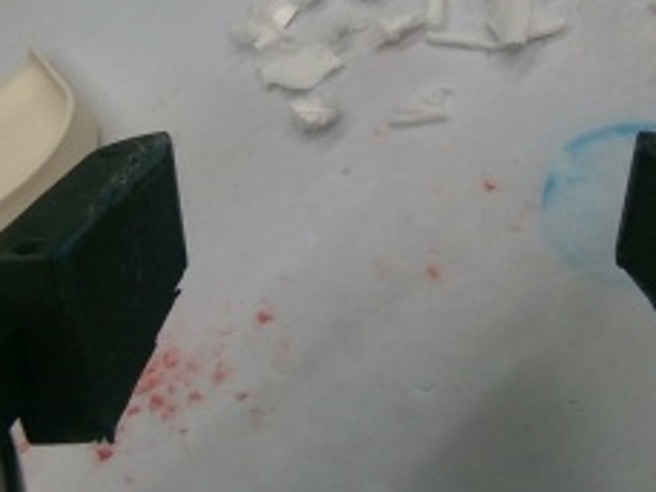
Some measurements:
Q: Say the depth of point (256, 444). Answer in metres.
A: about 0.148m
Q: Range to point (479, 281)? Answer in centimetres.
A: about 15.1cm
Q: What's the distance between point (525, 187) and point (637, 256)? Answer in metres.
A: about 0.059m
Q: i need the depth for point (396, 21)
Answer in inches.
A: about 8.2in
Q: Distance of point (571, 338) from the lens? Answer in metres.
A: about 0.136m
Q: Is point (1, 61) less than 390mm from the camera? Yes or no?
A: yes
